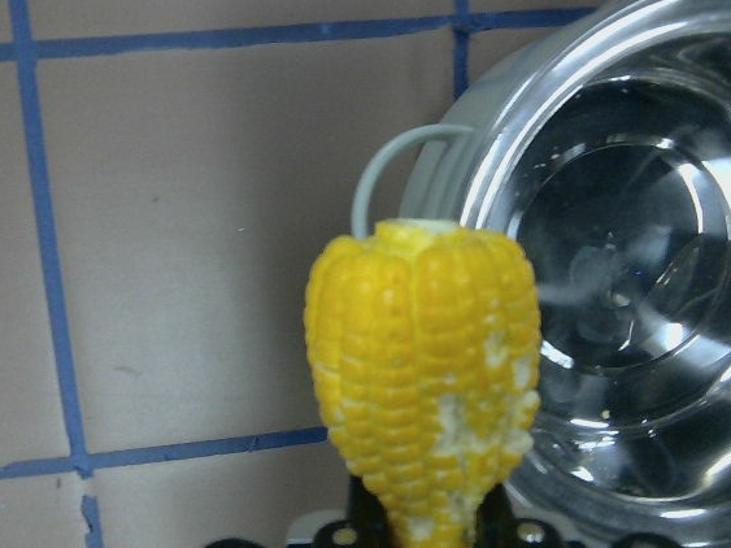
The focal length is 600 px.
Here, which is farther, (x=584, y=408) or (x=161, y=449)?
(x=161, y=449)

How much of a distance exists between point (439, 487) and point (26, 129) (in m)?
0.323

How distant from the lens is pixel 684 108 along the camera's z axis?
1.037ft

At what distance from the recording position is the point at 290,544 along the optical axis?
0.123 m

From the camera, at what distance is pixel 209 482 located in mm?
377

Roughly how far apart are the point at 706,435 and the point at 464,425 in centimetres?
26.1

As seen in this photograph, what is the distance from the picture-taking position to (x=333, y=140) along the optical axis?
0.351 meters

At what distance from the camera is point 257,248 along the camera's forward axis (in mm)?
358

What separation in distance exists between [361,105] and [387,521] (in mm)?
271

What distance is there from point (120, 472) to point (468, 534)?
30.9 centimetres

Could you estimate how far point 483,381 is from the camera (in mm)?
116

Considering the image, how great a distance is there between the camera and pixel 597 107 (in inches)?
12.53

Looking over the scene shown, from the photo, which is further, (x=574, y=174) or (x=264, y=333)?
(x=264, y=333)

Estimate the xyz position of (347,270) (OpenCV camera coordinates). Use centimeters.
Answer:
(-0.4, -0.1, 12.0)

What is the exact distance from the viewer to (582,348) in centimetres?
34.6

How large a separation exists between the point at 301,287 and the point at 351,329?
0.251 meters

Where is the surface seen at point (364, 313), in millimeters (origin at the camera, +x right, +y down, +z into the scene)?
(0, 8, 114)

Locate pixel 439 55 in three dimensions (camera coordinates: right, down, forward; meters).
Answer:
(0.043, -0.127, 0.349)

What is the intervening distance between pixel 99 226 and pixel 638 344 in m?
0.318

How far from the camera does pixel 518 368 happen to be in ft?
0.395
